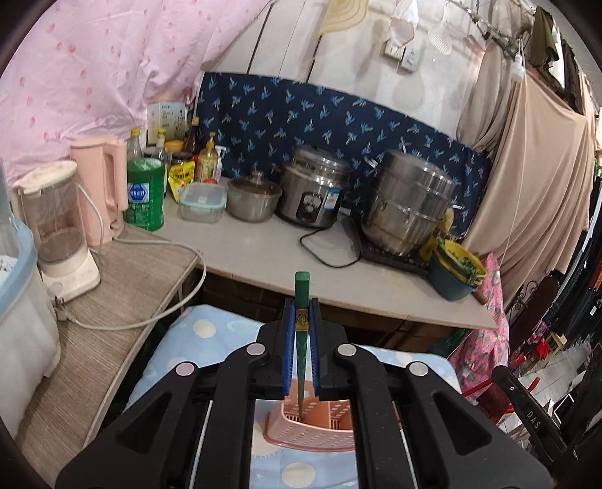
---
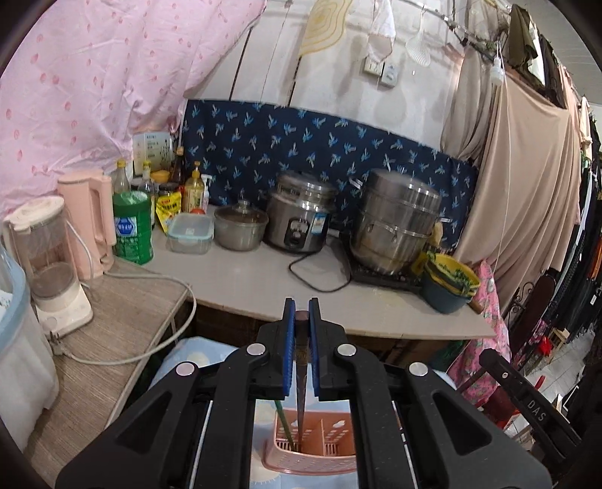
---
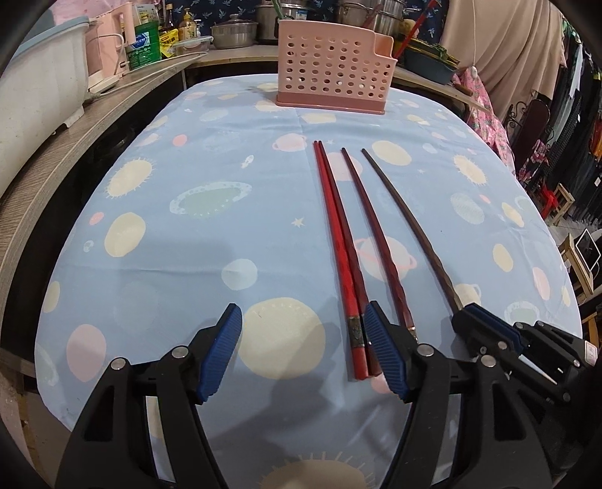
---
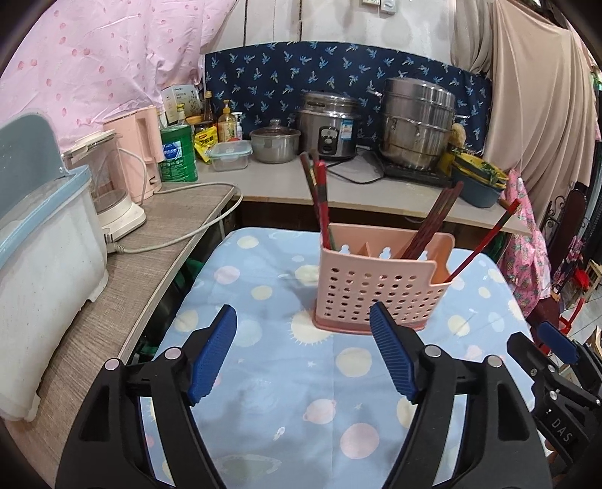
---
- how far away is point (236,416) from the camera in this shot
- 215 mm.
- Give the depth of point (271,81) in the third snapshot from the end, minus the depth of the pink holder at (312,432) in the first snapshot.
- 669 mm.
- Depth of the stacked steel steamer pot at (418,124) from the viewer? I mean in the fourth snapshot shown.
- 602 mm.
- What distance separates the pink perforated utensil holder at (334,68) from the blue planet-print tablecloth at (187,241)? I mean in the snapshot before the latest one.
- 306 mm.
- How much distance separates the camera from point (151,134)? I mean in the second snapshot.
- 697 mm.
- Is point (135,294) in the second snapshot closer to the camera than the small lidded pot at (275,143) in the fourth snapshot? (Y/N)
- Y.
